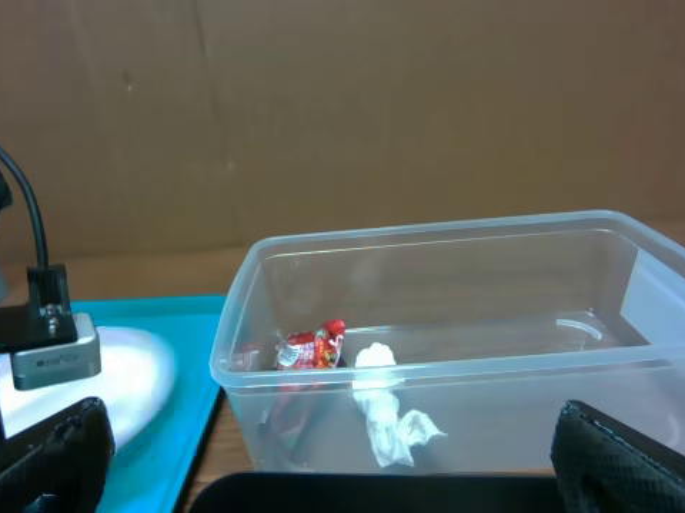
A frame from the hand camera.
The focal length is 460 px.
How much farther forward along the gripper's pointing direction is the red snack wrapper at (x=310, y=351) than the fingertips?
24.8cm in the pointing direction.
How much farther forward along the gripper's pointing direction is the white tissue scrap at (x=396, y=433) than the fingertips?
13.8cm in the pointing direction.
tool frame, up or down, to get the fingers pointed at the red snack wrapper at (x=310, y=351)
Go down.
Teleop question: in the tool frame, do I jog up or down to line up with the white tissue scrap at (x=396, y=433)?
The gripper should go down.
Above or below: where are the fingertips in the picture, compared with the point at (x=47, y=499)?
The fingertips appear above the point at (x=47, y=499) in the picture.
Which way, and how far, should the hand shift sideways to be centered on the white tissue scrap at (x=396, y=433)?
Something like 3.9cm to the right.
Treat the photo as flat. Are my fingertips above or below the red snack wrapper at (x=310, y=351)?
In the photo, the fingertips are below the red snack wrapper at (x=310, y=351).
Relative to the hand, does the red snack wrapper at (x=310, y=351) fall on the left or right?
The answer is left.
